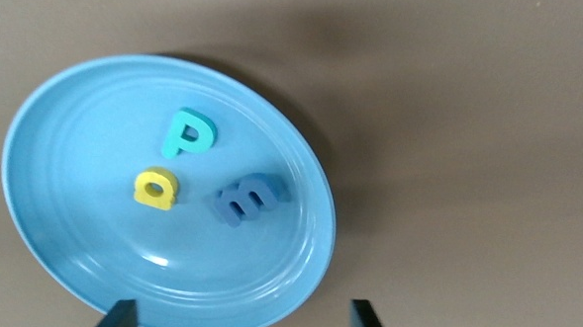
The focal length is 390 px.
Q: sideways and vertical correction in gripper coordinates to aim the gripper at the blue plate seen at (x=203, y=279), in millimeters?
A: The alignment correction needed for the blue plate seen at (x=203, y=279) in the end effector's frame is 36 mm left and 27 mm down.
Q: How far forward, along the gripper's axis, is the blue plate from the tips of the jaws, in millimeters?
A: The approach-axis offset between the TCP and the blue plate is 102 mm.
